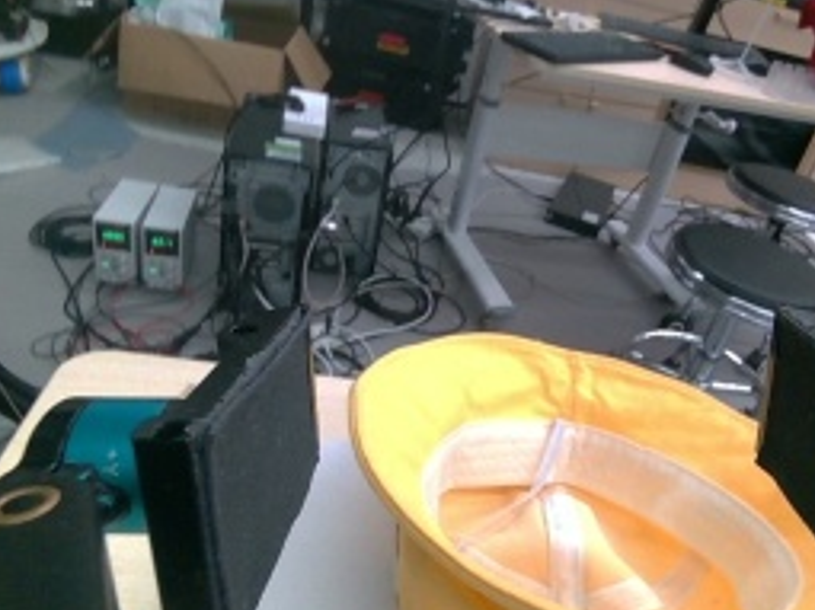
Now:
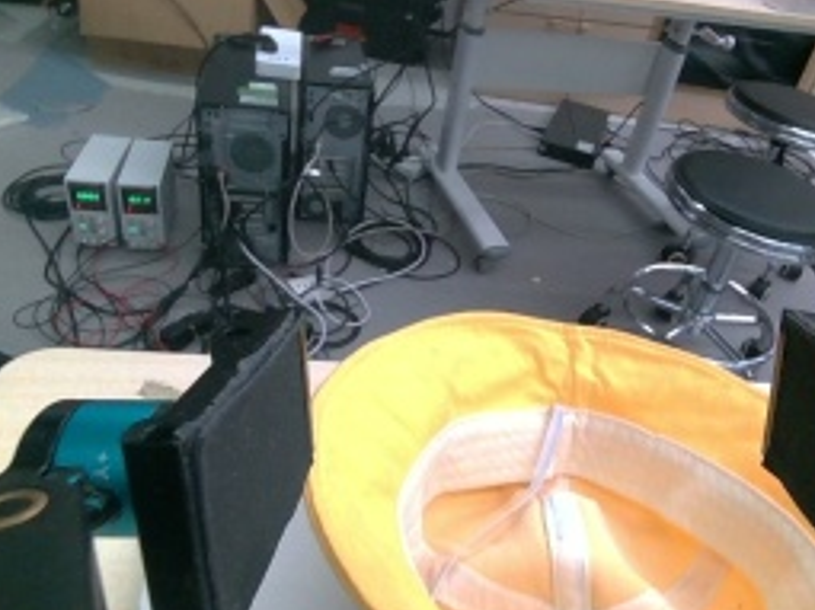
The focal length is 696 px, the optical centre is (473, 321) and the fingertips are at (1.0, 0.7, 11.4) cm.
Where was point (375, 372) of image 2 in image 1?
[403, 373]
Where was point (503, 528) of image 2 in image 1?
[507, 520]
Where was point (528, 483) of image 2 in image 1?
[530, 486]
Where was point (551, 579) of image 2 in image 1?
[548, 563]
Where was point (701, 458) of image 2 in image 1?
[685, 469]
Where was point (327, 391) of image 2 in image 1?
[360, 385]
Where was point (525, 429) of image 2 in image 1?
[530, 438]
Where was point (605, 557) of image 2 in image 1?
[597, 548]
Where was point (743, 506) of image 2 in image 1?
[721, 511]
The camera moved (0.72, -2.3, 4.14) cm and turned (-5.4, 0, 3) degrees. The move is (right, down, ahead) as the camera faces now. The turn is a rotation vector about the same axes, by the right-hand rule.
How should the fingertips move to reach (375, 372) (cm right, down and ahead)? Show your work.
Same point in image 1: (403, 373)
Lens distortion: small
With the camera's turn undone = (403, 373) rotated by (5.4, 0, -3) degrees = (404, 311)
Shift in y = 311 - 372 = -61 px
Pixels from centre = 311 - 321 = -10 px
Depth = (focal length * move down - pixels from centre * move ahead) / shift = (696 * (-2.3) - (-10) * 4.14) / (-61) = (-1600.8 - (-41.4)) / (-61) = -1559.4 / (-61) = 25.6 cm
Right of the camera = (x - centre x) * depth / focal length = (375 - 473) * 25.6 / 696 = -3.6 cm
Down from the camera = (y - centre y) * depth / focal length = (372 - 321) * 25.6 / 696 = 1.9 cm
Offset = (right, down, depth) - fingertips = (-3.6, 1.9, 25.6) - (1.0, 0.7, 11.4) = (-4.6, 1.2, 14.2) cm
Between the fingers? no
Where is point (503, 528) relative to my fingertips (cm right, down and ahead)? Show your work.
Same point in image 1: (507, 520)
Lens distortion: small
With the camera's turn undone = (507, 520) rotated by (5.4, 0, -3) degrees = (515, 449)
Shift in y = 449 - 528 = -79 px
Pixels from centre = 449 - 321 = 128 px
Depth = (focal length * move down - pixels from centre * move ahead) / shift = (696 * (-2.3) - 128 * 4.14) / (-79) = (-1600.8 - 529.92) / (-79) = -2130.72 / (-79) = 27.0 cm
Right of the camera = (x - centre x) * depth / focal length = (503 - 473) * 27.0 / 696 = 1.2 cm
Down from the camera = (y - centre y) * depth / focal length = (528 - 321) * 27.0 / 696 = 8.0 cm
Offset = (right, down, depth) - fingertips = (1.2, 8.0, 27.0) - (1.0, 0.7, 11.4) = (0.2, 7.3, 15.6) cm
Between the fingers? no
